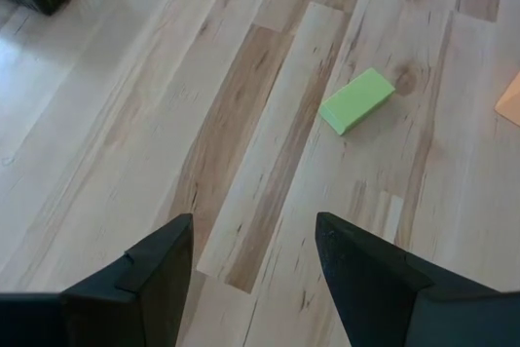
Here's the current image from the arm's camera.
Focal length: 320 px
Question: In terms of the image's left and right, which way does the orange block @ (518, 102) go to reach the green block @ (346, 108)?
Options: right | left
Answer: left

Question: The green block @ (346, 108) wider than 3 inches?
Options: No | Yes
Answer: No

